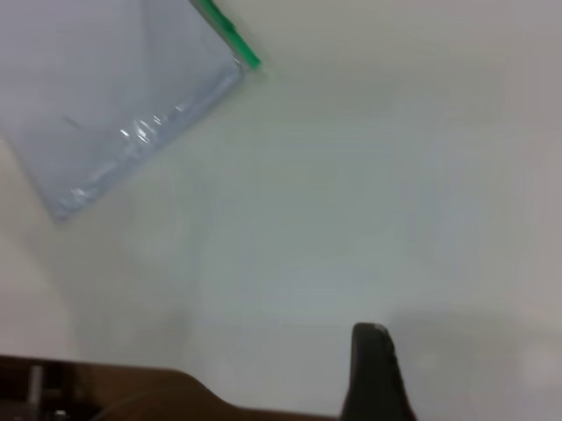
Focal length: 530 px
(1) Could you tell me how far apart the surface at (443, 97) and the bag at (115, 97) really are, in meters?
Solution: 0.293 meters
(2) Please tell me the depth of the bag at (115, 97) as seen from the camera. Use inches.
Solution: 19.5 inches
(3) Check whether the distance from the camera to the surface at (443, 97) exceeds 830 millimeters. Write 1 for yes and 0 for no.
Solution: 0
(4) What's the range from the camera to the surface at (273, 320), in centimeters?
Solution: 44.4 centimeters
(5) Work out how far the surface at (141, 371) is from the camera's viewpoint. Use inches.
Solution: 17.8 inches
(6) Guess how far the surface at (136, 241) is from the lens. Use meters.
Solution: 0.472 meters
